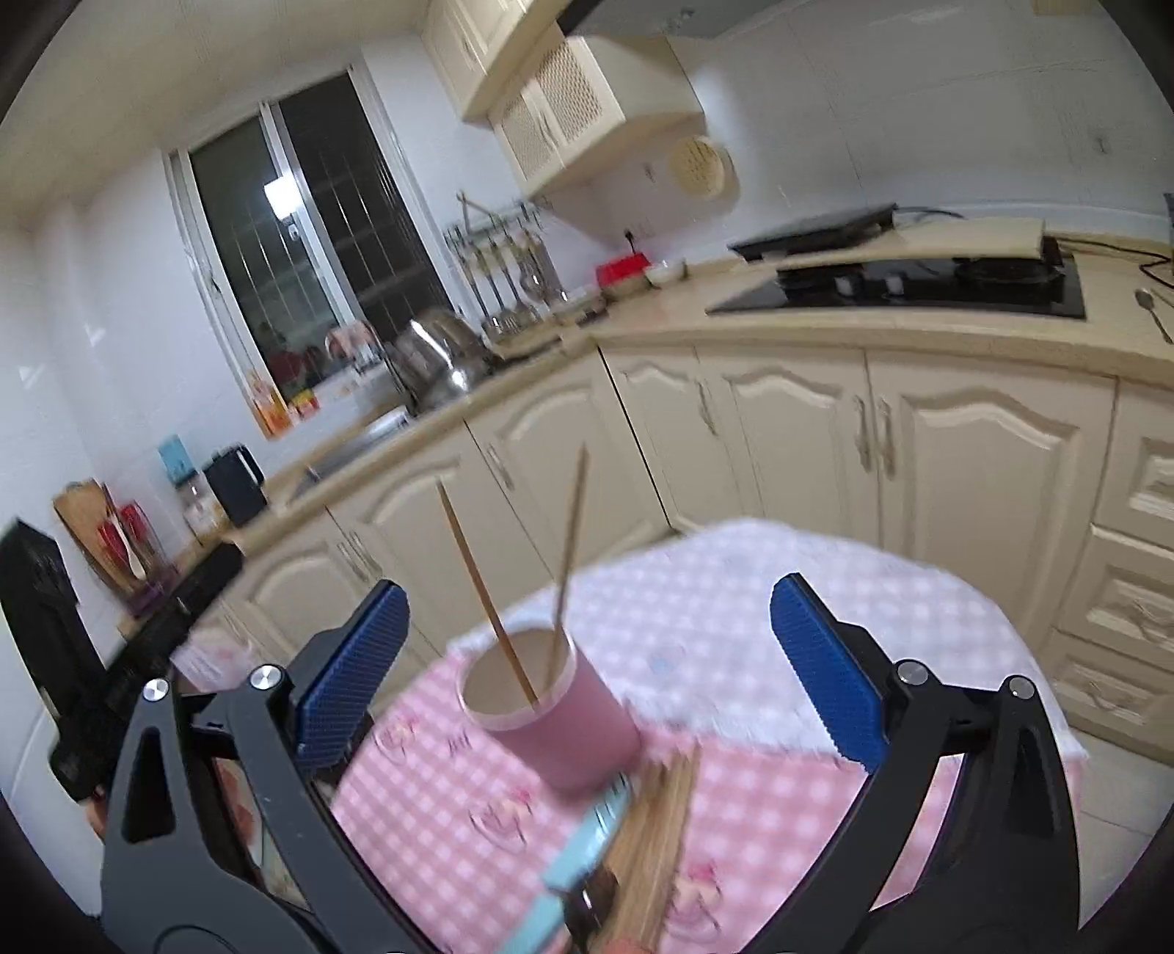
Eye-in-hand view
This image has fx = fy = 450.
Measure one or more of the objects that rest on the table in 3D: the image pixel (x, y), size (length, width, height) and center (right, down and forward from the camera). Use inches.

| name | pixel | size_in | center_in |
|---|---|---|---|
| pink cup | [577, 737] | [3.1, 3.0, 4.3] | [-0.9, 6.4, 10.8] |

